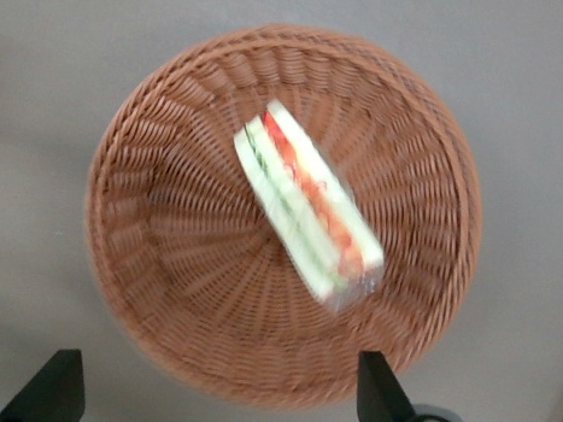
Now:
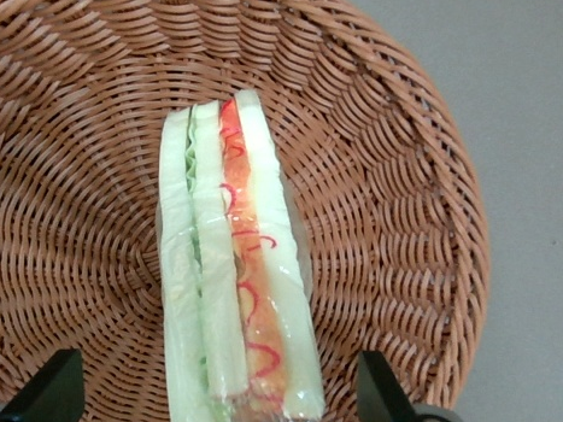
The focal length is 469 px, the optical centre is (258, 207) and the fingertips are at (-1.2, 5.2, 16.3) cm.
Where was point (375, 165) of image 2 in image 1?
[372, 106]
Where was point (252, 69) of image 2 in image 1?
[268, 83]
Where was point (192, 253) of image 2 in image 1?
[285, 208]
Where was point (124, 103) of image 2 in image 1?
[202, 138]
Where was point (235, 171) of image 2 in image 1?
[287, 154]
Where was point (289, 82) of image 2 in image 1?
[295, 81]
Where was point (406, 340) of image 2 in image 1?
[438, 205]
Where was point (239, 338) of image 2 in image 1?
[328, 239]
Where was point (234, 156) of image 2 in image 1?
[283, 145]
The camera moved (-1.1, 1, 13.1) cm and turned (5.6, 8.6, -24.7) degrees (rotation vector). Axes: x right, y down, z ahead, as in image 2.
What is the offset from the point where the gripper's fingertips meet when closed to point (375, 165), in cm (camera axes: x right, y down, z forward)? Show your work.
Same point in image 1: (372, 106)
Lens distortion: small
With the camera's turn undone = (372, 106) rotated by (-5.6, -8.6, 24.7) degrees = (321, 194)
Parallax in x = 321 - 375 = -54 px
Pixels from centre = 321 - 258 = 63 px
Depth = (focal length * move right - pixels from centre * move ahead) / parallax = (469 * (-1.1) - 63 * 13.1) / (-54) = (-515.9 - 825.3) / (-54) = -1341.2 / (-54) = 24.8 cm
Right of the camera = (x - centre x) * depth / focal length = (375 - 258) * 24.8 / 469 = 6.2 cm
Down from the camera = (y - centre y) * depth / focal length = (165 - 207) * 24.8 / 469 = -2.2 cm
From the fingertips = (right, down, depth) - fingertips = (6.2, -2.2, 24.8) - (-1.2, 5.2, 16.3) = (7.4, -7.4, 8.5) cm
Between the fingers? no
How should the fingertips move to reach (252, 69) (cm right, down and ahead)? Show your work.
Same point in image 1: (268, 83)
Lens distortion: small
With the camera's turn undone = (268, 83) rotated by (-5.6, -8.6, 24.7) degrees = (240, 130)
Parallax in y = 130 - 69 = 61 px
Pixels from centre = 130 - 207 = -77 px
Depth = (focal length * move down - pixels from centre * move ahead) / parallax = (469 * 1 - (-77) * 13.1) / 61 = (469 - (-1008.7)) / 61 = 1477.7 / 61 = 24.2 cm
Right of the camera = (x - centre x) * depth / focal length = (252 - 258) * 24.2 / 469 = -0.3 cm
Down from the camera = (y - centre y) * depth / focal length = (69 - 207) * 24.2 / 469 = -7.1 cm
From the fingertips = (right, down, depth) - fingertips = (-0.3, -7.1, 24.2) - (-1.2, 5.2, 16.3) = (0.9, -12.3, 7.9) cm
Between the fingers? no
